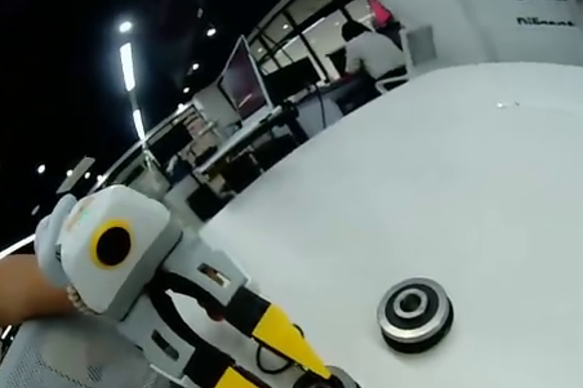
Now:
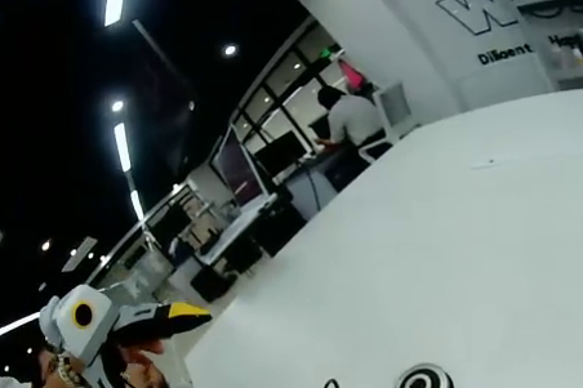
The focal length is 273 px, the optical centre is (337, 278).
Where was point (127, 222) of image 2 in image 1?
[127, 141]
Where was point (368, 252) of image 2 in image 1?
[370, 166]
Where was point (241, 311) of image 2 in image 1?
[228, 219]
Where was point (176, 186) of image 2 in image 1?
[180, 106]
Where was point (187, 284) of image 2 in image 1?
[183, 201]
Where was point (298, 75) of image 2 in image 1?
[322, 6]
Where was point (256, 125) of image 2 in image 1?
[271, 50]
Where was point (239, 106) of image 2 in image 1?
[255, 30]
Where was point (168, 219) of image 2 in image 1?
[169, 138]
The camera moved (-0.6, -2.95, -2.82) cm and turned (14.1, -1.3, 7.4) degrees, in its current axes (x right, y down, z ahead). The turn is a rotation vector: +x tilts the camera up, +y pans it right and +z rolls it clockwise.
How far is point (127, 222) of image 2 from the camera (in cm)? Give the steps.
In image 1: (127, 141)
Lens distortion: too large to triangulate
Depth by eye ≈ 414.3 cm
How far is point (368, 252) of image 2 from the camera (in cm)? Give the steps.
In image 1: (370, 166)
Lens distortion: too large to triangulate
Depth by eye ≈ 40.4 cm
